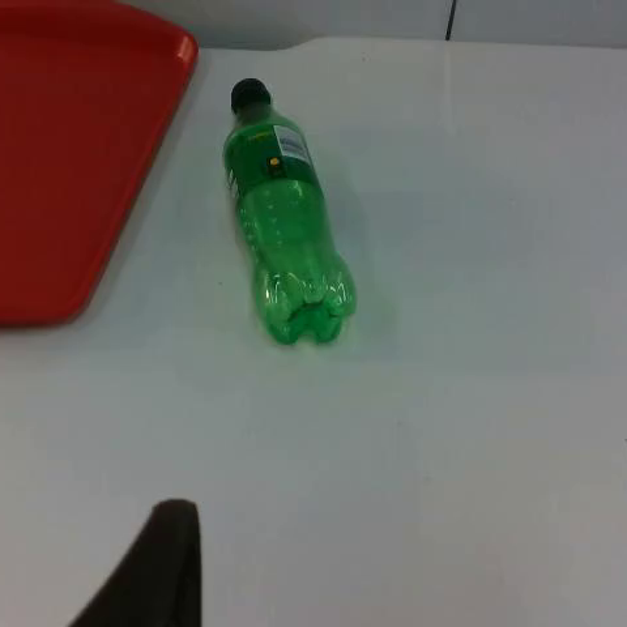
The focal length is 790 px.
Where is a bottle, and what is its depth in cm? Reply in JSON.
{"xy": [303, 288], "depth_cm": 46.5}
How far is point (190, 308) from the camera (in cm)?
51.7
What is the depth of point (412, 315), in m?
0.508
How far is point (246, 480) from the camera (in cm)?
43.6
